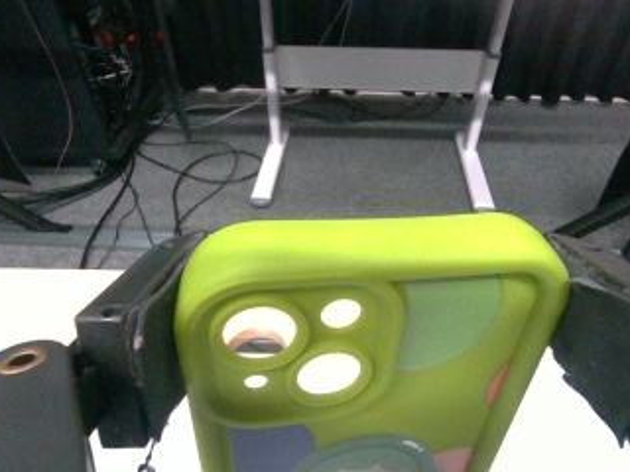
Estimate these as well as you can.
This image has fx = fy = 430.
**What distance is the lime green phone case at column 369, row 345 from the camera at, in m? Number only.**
0.079

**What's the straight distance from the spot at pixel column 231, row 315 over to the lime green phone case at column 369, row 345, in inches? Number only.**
1.0

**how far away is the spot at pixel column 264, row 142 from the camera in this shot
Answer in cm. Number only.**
176.3

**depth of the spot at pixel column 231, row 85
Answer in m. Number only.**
2.094

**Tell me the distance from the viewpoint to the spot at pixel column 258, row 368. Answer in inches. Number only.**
3.1

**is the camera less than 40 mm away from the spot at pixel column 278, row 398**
No.

